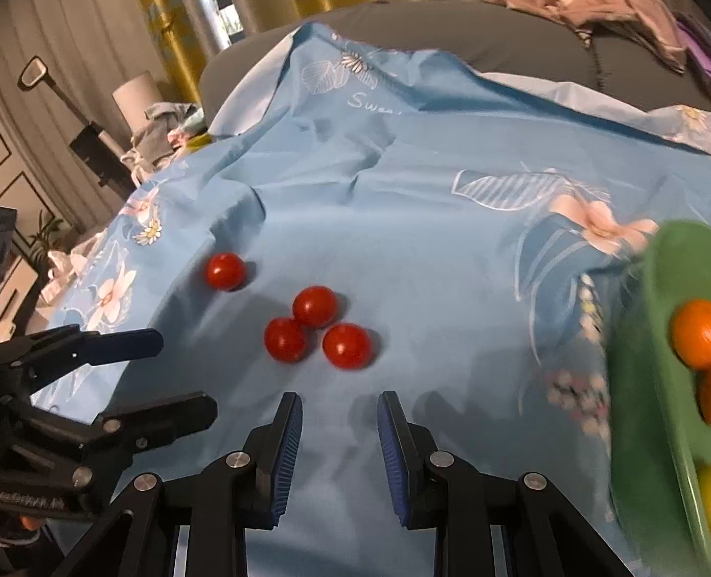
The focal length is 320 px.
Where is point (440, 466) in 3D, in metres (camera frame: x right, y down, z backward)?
(0.023, 0.046, -0.071)

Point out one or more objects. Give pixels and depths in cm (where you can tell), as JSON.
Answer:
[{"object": "lamp", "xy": [138, 92], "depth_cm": 73.3}, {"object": "green bowl", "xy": [660, 377]}]

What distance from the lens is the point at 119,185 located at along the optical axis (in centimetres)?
101.6

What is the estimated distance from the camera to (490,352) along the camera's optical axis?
0.535 feet

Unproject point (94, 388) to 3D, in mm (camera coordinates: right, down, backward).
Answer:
(-234, 83, -199)

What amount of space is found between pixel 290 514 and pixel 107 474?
9.4 cm

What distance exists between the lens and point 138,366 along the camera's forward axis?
0.178m

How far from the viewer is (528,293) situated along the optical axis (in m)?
0.177

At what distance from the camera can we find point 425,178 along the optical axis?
240 mm

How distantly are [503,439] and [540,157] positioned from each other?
30.0 centimetres

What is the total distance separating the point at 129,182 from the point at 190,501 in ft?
4.783

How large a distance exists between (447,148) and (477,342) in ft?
0.790

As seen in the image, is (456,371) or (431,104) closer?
(456,371)

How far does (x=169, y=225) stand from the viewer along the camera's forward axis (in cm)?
31.3

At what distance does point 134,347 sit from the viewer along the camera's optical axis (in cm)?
15.8

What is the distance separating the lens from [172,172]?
45.9cm

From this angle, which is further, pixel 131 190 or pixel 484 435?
pixel 131 190

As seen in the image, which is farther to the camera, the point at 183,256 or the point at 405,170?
the point at 183,256
